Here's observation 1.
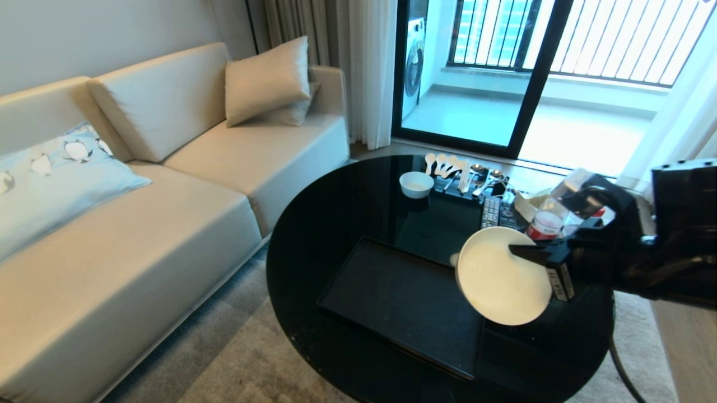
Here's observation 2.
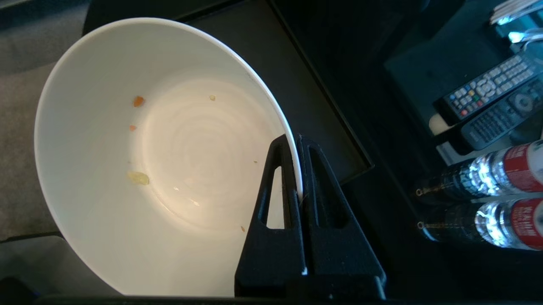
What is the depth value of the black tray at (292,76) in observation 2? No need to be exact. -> 17in.
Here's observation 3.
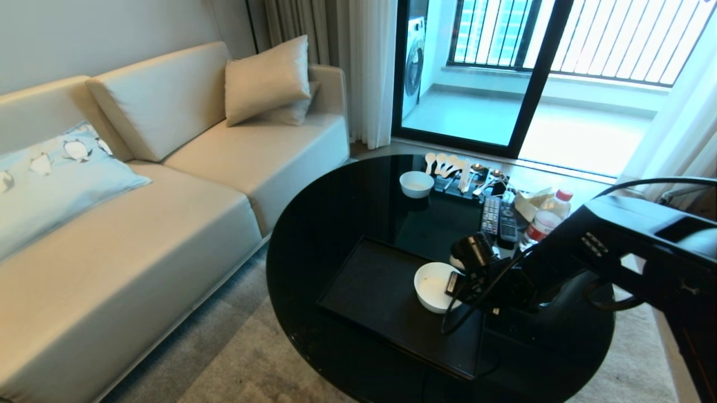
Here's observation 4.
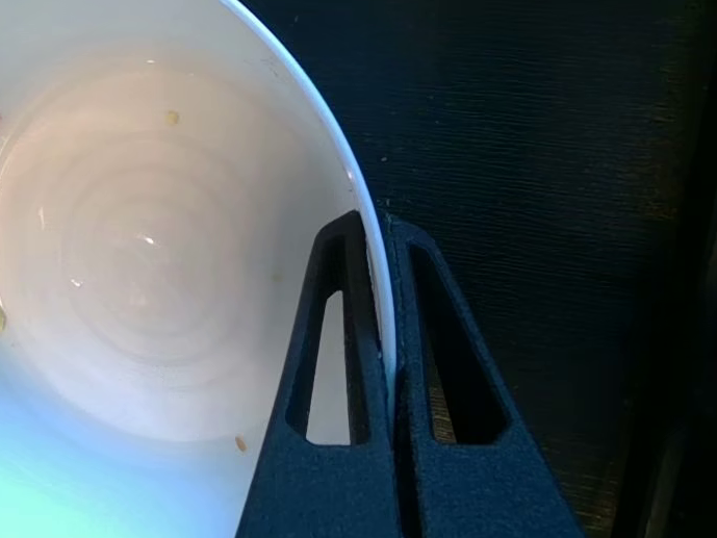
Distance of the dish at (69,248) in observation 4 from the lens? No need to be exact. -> 6in.
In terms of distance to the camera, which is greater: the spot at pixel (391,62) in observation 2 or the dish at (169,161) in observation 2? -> The spot at pixel (391,62) in observation 2.
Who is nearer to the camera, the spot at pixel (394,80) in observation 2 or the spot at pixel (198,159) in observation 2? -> The spot at pixel (198,159) in observation 2.
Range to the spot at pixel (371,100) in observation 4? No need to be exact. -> 6in.
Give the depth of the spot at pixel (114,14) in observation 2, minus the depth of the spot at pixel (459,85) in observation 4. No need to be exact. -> 12in.
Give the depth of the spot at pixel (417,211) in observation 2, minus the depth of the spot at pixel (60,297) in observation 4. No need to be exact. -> 10in.
